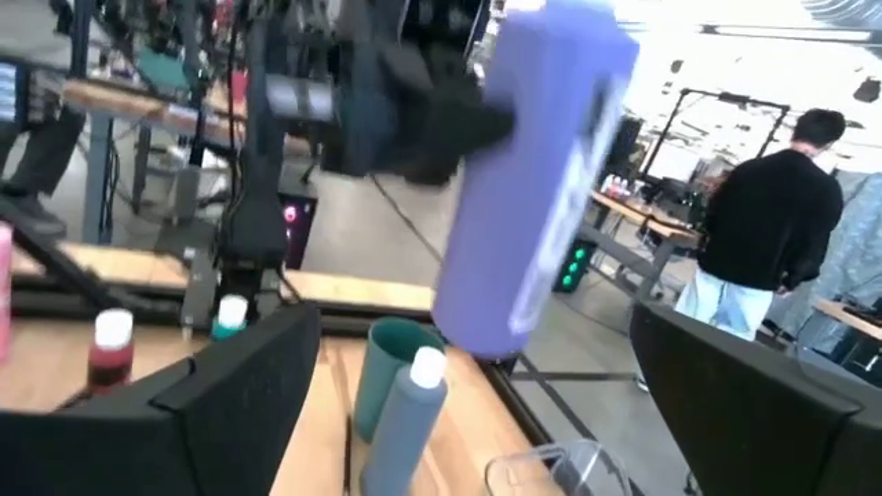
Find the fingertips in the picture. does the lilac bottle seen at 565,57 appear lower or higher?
The lilac bottle seen at 565,57 is higher in the picture.

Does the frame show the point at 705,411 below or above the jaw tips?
In the frame, the point at 705,411 is below the jaw tips.

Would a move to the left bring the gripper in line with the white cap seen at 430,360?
Yep.

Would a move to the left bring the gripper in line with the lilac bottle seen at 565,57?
Nope.

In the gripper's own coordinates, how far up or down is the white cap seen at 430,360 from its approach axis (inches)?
The TCP, moving up or down in the tool frame to center on the white cap seen at 430,360, needs to go 7.0 in down.

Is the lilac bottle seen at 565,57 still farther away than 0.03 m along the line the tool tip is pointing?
Yep.

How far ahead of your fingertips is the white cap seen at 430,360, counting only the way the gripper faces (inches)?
9.3 in ahead.

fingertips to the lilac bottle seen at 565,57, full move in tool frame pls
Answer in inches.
The gripper should go 1.1 in right, 2.4 in up and 2.2 in forward.

